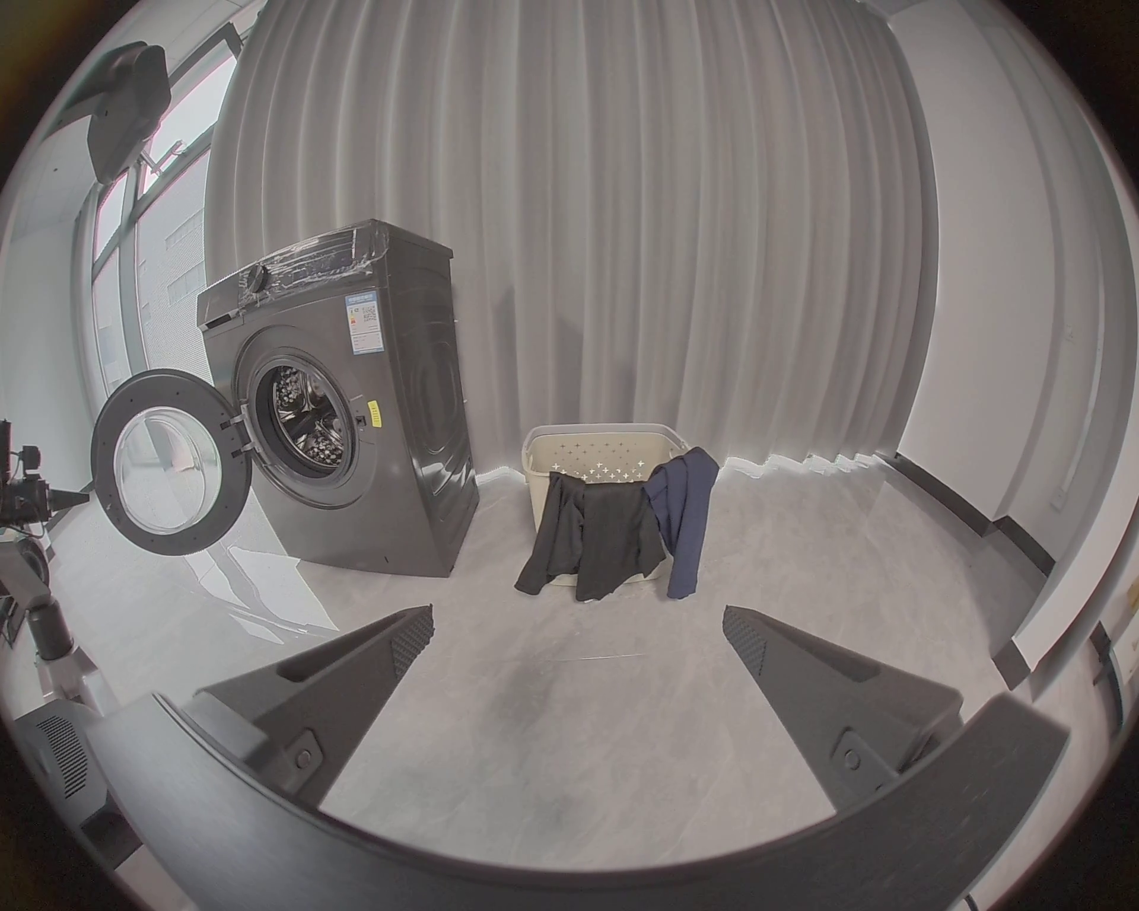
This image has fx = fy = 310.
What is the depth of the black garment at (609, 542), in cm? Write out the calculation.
Physical span: about 27.1 cm
Edges: (538, 532), (664, 550)
Span in the image = sqrt((664 - 538)^2 + (550 - 532)^2) = 127 px
Depth = focal length * physical span / span in the image = 310 * 27.1 / 127 = 66.1 cm
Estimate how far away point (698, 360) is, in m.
1.083
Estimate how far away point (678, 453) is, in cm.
75.4
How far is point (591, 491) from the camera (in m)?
0.613
